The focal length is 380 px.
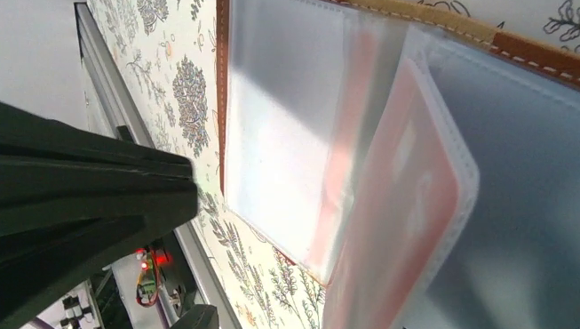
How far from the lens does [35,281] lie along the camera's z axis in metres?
0.10

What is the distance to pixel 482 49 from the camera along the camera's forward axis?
0.273ft

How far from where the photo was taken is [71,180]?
8.2 cm

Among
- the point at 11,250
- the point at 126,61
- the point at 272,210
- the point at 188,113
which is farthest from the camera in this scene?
the point at 126,61

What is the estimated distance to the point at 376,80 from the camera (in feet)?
0.35

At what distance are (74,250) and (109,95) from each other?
1.252 feet

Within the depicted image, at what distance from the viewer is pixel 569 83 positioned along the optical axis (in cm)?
7.2

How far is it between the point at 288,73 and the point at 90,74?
0.46 meters

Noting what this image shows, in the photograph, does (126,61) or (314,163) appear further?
(126,61)

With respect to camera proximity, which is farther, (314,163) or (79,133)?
(314,163)

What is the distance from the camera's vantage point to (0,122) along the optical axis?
0.08 meters

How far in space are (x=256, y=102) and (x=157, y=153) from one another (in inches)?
2.01

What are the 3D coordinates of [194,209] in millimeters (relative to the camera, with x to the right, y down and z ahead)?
(-27, 13, 106)

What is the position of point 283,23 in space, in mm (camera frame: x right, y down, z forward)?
(-2, -45, 124)

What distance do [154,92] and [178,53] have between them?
74mm

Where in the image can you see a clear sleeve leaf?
(429,201)

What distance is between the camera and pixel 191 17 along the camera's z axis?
0.21 metres

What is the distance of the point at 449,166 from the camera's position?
0.06 meters
